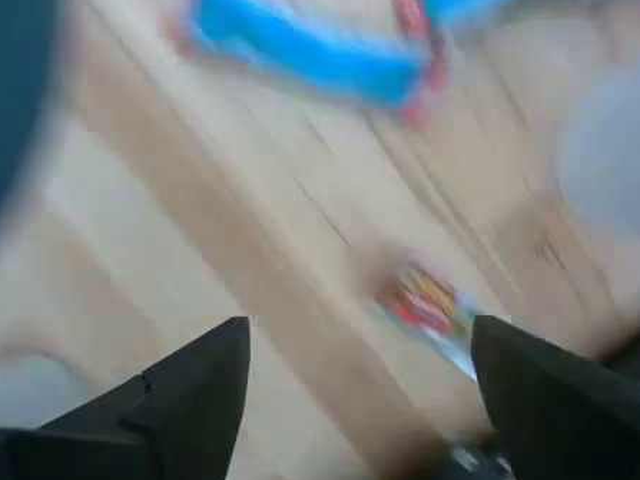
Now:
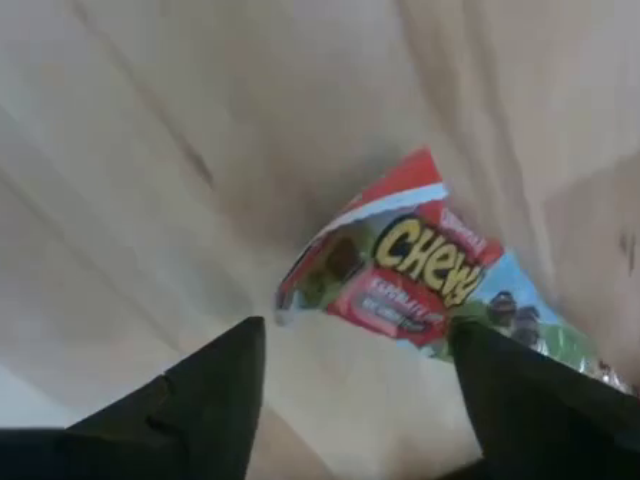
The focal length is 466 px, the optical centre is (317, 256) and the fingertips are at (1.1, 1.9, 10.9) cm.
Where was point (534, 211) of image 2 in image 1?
[480, 236]
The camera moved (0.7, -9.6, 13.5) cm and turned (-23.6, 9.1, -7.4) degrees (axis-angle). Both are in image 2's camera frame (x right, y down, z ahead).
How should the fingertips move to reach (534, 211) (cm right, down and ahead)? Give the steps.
Same point in image 1: (480, 236)
Lens distortion: small
Corrected for the turn = (480, 236) rotated by (23.6, -9.1, 7.4) degrees = (426, 53)
Disparity in y = 53 - 211 = -158 px
Pixels from centre = 53 - 256 = -203 px
Depth = (focal length · move down - pixels from centre · move ahead) / disparity = (466 · (-9.6) - (-203) · 13.5) / (-158) = (-4473.6 - (-2740.5)) / (-158) = -1733.1 / (-158) = 11.0 cm
Right of the camera = (x - centre x) · depth / focal length = (534 - 317) · 11.0 / 466 = 5.1 cm
Down from the camera = (y - centre y) · depth / focal length = (211 - 256) · 11.0 / 466 = -1.1 cm
From the fingertips = (right, down, depth) - fingertips = (5.1, -1.1, 11.0) - (1.1, 1.9, 10.9) = (4.0, -3.0, 0.1) cm
Would the fingertips close on that exact spot? no
